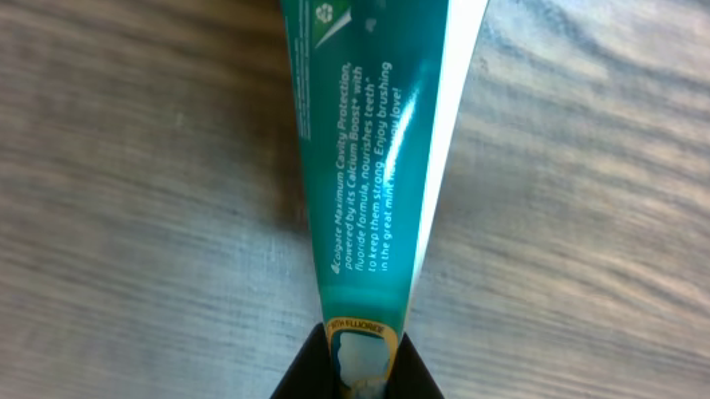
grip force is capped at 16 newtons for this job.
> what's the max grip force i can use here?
16 newtons
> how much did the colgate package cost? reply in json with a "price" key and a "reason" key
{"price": null, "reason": "can't tell the price from a photo"}
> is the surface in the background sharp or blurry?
blurry
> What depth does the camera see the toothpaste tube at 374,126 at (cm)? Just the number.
5.8
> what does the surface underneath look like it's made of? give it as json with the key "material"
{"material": "wood or a wood-look finish"}
